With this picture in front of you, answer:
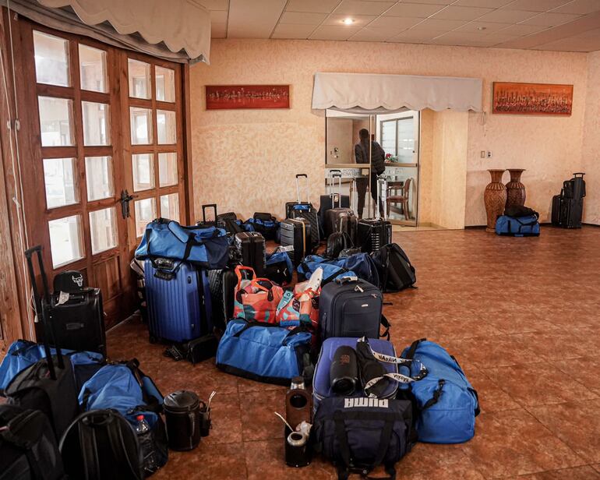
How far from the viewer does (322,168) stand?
8016 mm

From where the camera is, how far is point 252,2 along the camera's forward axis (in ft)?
18.9

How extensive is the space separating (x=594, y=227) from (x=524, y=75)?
110 inches

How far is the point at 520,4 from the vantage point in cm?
598

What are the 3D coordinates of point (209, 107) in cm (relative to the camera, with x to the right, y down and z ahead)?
(-130, -190, 754)

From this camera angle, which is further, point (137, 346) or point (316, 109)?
point (316, 109)

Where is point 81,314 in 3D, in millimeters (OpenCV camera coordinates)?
(-1265, 431, 3045)

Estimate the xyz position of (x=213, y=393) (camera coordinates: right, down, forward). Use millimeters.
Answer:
(-451, 807, 2758)

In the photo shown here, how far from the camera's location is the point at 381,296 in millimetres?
3203

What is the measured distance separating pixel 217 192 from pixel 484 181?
437 centimetres

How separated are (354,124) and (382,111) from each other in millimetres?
482

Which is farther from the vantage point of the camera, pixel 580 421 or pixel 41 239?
pixel 41 239

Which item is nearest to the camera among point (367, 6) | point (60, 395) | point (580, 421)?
point (60, 395)

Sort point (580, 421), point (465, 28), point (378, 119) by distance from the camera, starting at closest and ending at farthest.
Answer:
point (580, 421), point (465, 28), point (378, 119)

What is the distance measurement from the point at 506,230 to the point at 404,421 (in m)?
6.43

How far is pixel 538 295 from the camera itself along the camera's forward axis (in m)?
4.77

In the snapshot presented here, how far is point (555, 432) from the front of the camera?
8.30 feet

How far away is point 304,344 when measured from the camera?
3027 mm

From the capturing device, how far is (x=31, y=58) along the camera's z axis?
3102mm

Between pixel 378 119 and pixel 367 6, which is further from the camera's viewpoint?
pixel 378 119

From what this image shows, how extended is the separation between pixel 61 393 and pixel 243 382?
1.09 metres

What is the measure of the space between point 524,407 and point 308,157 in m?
5.68

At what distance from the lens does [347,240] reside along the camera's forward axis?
5.71m
